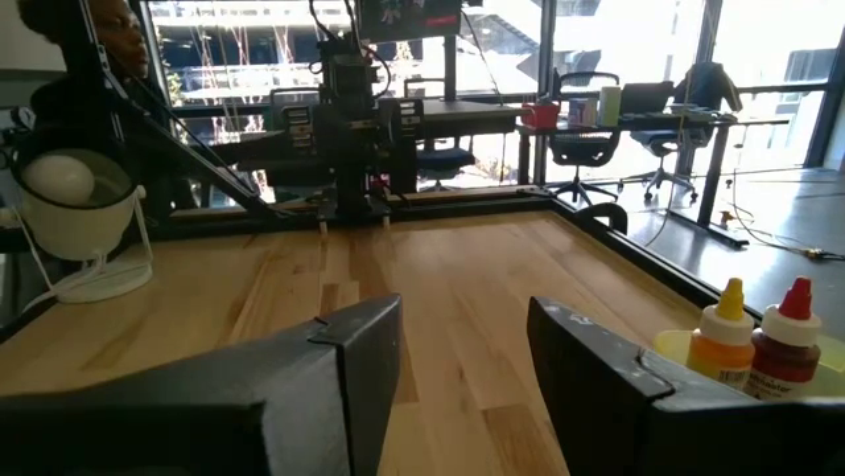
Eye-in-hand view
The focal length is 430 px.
Prompt: Find the gripper displacement, left-right and up-down in the camera view, that aligns it with the small red-labelled bottle located at (787, 355). (in cm)
Response: 20.7cm right, 10.2cm down.

Prompt: Along the approach axis, how far is the small red-labelled bottle located at (787, 355) ahead of the jaws? (in cm)
Response: 12.3cm.

